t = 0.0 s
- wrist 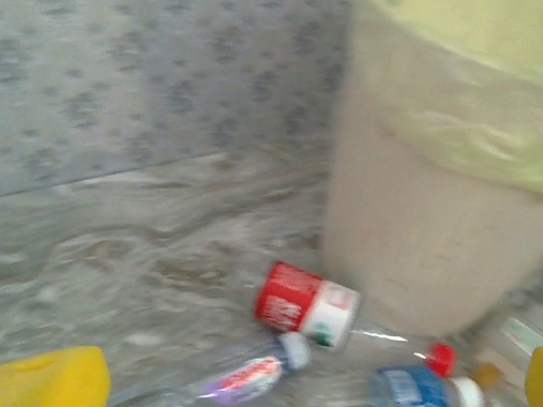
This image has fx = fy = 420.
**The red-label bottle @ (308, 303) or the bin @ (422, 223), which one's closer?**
bin

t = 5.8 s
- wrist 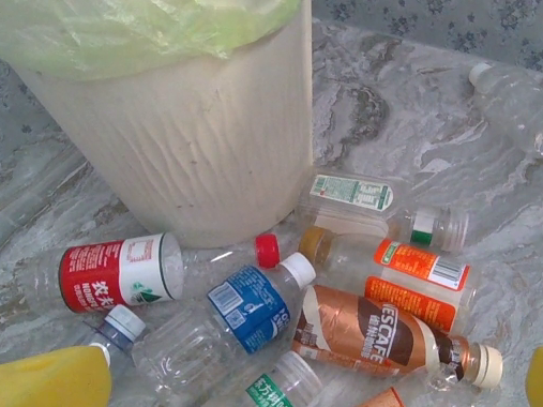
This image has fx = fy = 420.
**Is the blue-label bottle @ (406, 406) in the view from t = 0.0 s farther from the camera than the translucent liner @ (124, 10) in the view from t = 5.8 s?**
Yes.

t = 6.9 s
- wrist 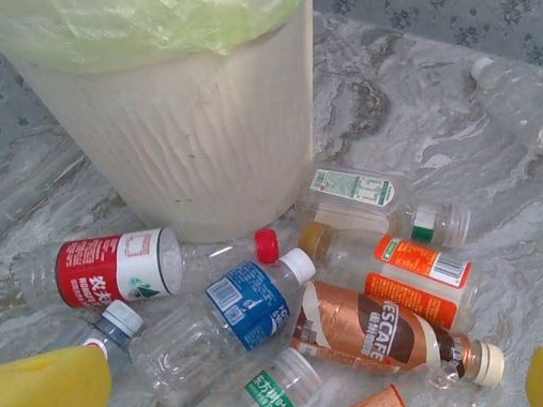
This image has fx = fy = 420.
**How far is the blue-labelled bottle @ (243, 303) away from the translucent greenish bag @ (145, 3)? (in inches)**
8.5

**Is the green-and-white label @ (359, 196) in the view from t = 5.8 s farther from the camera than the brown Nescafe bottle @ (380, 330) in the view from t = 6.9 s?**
Yes.

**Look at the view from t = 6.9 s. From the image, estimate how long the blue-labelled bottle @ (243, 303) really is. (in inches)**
6.3

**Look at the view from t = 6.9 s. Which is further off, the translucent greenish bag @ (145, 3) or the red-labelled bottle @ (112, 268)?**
red-labelled bottle

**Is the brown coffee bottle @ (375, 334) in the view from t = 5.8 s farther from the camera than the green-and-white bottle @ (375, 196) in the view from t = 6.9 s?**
No.

